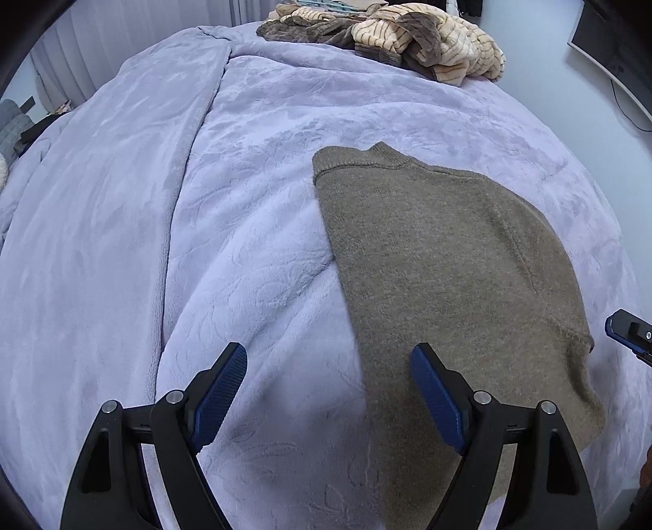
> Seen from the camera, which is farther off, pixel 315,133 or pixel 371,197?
pixel 315,133
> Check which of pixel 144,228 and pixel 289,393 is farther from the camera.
pixel 144,228
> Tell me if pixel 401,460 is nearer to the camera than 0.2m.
yes
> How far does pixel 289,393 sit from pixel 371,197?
roughly 0.151m
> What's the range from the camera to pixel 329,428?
roughly 0.145m
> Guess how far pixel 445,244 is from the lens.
roughly 0.167m
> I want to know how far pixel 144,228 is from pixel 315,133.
roughly 0.201m
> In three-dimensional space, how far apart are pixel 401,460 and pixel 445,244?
roughly 0.146m
